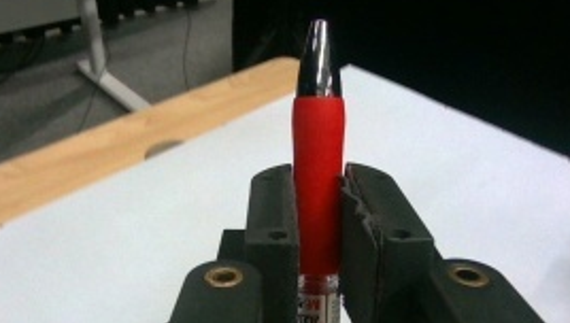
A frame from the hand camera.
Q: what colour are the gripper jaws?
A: The gripper jaws are black.
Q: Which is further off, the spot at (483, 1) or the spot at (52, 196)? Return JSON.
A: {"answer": "spot at (483, 1)"}
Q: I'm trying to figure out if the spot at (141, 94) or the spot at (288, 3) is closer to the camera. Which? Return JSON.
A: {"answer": "spot at (288, 3)"}
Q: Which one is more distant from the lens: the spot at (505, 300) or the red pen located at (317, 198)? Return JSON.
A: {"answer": "red pen located at (317, 198)"}
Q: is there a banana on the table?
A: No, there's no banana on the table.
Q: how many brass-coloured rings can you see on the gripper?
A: There are two brass-coloured rings.
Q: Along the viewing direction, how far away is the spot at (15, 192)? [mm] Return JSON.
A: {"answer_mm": 360}
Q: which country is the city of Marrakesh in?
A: Morocco
